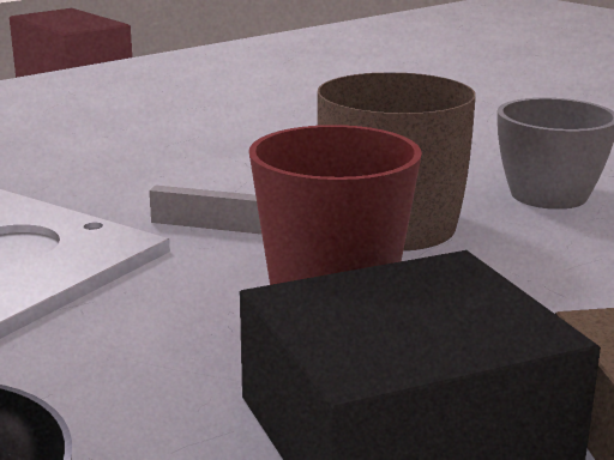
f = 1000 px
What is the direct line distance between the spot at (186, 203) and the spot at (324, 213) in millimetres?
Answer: around 181 millimeters
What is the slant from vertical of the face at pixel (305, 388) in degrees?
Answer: around 0°
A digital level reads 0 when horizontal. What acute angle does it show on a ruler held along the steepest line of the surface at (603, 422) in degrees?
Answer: around 90°
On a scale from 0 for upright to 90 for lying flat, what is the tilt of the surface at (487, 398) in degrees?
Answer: around 0°
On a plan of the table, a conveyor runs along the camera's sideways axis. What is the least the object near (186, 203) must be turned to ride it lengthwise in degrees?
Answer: around 14°
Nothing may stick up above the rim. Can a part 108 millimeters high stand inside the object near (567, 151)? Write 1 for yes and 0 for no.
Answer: 0
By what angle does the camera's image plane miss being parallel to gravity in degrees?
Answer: around 23°
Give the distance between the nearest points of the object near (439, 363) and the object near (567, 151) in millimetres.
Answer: around 177 millimeters
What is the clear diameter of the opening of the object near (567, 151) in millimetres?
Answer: around 65 millimeters
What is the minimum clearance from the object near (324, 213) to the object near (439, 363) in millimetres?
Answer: around 11 millimeters
